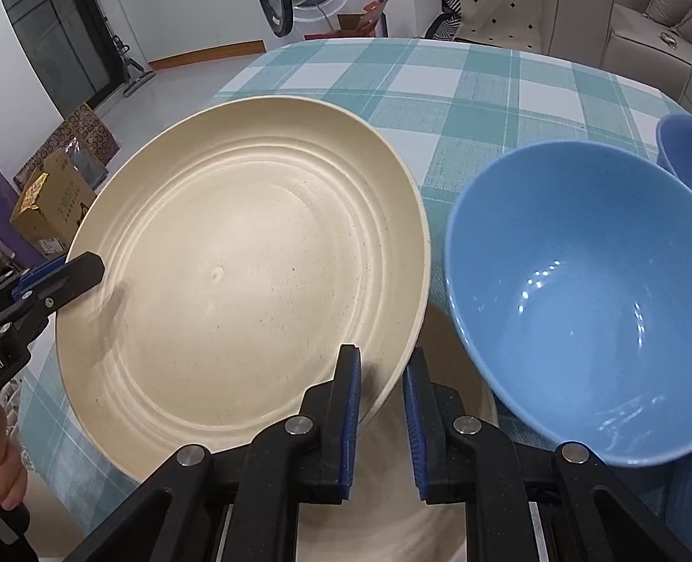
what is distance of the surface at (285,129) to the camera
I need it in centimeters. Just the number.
17.9
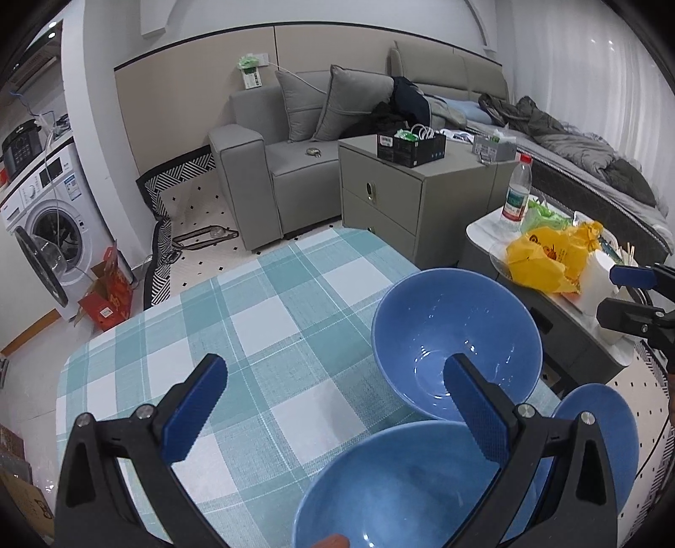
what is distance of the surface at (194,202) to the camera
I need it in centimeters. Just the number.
153.3
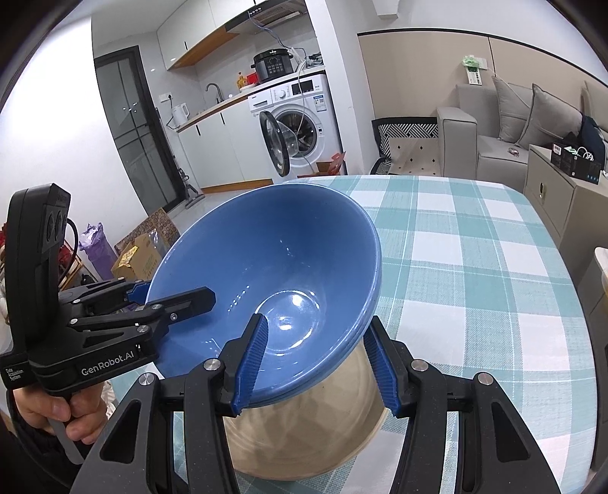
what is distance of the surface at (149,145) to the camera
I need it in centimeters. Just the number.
174.1
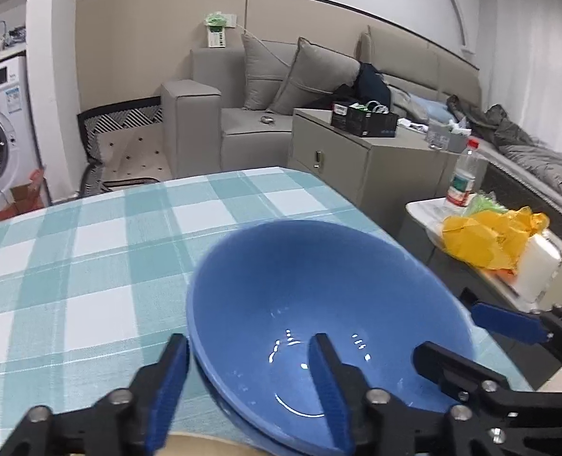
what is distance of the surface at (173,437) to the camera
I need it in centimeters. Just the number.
12.5
